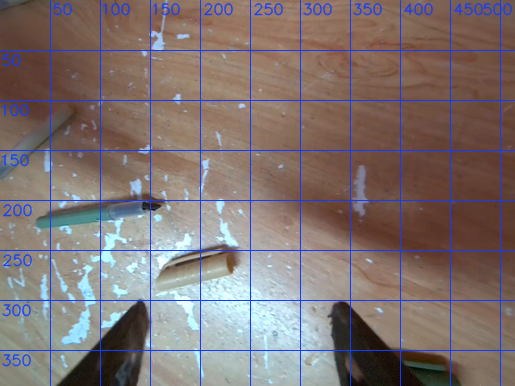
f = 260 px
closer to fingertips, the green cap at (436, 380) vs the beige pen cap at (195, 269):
The beige pen cap
